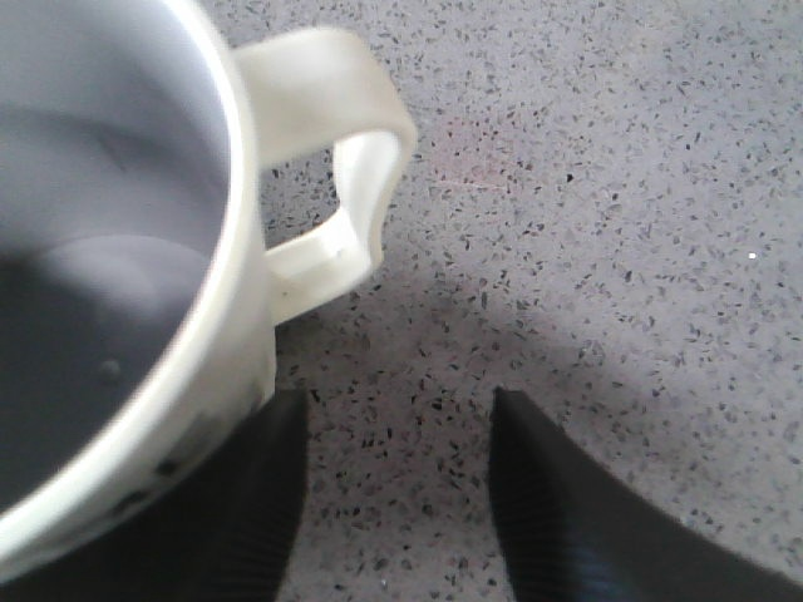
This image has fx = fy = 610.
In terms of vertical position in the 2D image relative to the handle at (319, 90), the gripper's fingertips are further down.
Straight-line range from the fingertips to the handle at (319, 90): 6.8 centimetres.
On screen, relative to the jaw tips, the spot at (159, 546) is lower.
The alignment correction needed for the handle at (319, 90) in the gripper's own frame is 1.5 centimetres left and 6.6 centimetres up.
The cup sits 8.6 centimetres from the gripper's fingertips.
